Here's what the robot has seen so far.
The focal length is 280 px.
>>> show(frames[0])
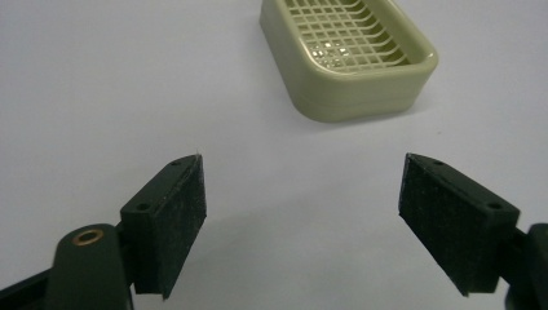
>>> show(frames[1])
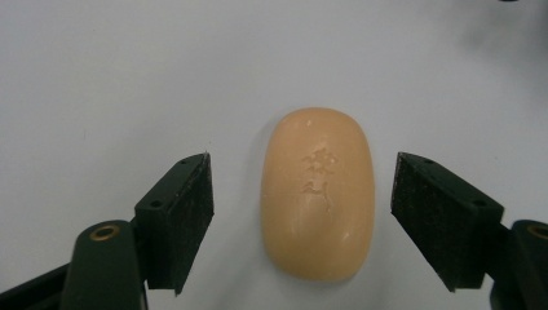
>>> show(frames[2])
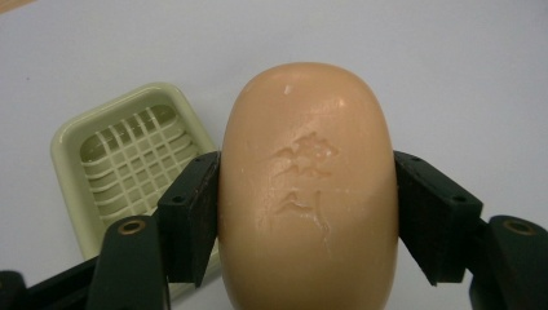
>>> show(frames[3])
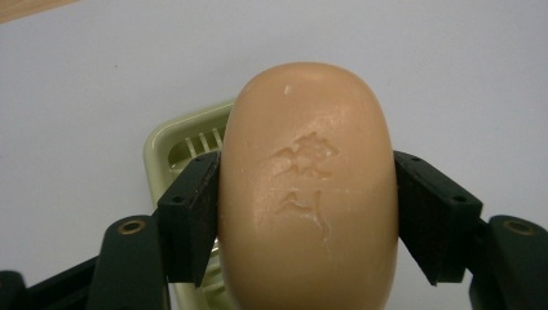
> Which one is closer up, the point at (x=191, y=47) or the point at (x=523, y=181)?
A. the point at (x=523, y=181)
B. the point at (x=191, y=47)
A
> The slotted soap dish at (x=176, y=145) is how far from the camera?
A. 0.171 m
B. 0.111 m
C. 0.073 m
A
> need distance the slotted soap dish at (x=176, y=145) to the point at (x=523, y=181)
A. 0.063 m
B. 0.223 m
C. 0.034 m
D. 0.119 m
B
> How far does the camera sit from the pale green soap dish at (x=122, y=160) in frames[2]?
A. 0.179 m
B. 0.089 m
A
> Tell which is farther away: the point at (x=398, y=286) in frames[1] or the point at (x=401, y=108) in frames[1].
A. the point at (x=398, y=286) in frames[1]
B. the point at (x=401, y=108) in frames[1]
B
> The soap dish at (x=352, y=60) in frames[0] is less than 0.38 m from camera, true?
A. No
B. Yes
B
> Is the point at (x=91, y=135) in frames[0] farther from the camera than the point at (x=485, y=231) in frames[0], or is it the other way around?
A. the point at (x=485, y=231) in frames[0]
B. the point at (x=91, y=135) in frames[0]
B
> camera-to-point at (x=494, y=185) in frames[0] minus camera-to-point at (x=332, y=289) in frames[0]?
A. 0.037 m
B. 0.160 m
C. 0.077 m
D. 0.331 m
A
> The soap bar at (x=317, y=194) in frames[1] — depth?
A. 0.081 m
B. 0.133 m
B
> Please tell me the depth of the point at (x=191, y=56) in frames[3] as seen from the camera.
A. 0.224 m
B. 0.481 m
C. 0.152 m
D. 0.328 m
A
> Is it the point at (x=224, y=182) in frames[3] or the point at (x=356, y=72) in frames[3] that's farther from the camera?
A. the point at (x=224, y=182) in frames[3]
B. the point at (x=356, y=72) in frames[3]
B
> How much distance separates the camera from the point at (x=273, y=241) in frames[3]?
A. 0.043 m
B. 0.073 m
B
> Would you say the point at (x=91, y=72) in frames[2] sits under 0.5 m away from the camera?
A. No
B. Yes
B
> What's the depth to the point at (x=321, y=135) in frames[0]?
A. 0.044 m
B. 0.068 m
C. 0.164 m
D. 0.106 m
C
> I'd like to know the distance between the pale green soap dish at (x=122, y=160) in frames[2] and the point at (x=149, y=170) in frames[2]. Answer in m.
0.020 m
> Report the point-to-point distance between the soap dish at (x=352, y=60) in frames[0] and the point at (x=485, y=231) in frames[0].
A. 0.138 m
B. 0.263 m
A
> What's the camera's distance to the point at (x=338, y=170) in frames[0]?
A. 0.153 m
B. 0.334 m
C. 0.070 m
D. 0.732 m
A
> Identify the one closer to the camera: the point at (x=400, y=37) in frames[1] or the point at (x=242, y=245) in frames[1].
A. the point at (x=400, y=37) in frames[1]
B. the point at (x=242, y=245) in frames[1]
B
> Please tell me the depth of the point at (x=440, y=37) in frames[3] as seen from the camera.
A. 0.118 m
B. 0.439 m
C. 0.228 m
C
